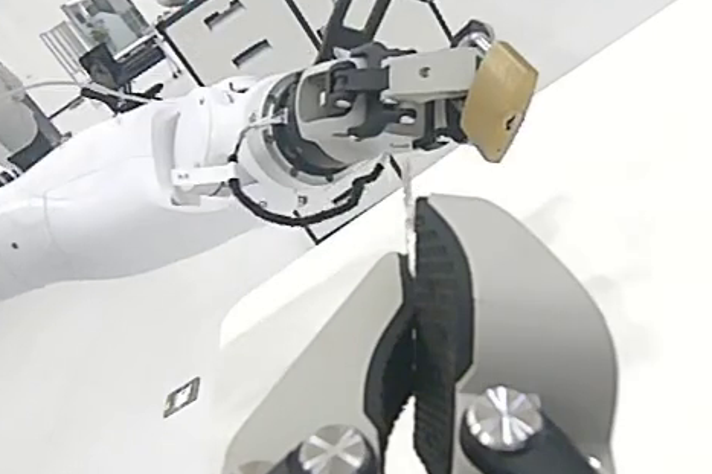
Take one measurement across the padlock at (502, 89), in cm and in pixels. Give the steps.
True size ≈ 4.9 cm
Edges: (477, 150), (517, 53)
Size in pixels = √((517 - 477)² + (150 - 53)²) = 105 px
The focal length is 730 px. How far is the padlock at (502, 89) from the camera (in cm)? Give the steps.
Depth = focal length · true size / size in pixels = 730 · 4.9 / 105 = 34.1 cm
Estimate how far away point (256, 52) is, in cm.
219.7
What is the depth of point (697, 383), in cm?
32.7
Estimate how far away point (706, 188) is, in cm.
44.0
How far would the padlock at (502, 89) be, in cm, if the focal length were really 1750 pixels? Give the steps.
Depth = focal length · true size / size in pixels = 1750 · 4.9 / 105 = 81.7 cm
